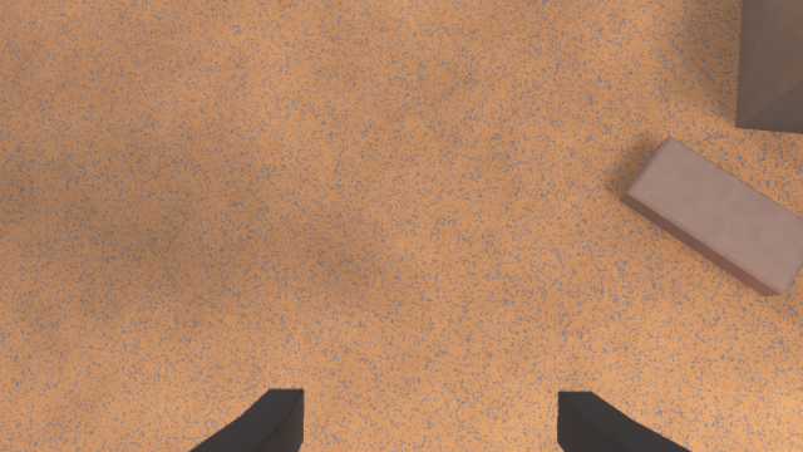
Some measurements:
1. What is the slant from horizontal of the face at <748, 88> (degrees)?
90 deg
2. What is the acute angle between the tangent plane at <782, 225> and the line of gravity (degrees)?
90 deg
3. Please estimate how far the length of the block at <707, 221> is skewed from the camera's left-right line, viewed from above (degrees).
38 deg
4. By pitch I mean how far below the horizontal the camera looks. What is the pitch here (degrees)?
78 deg
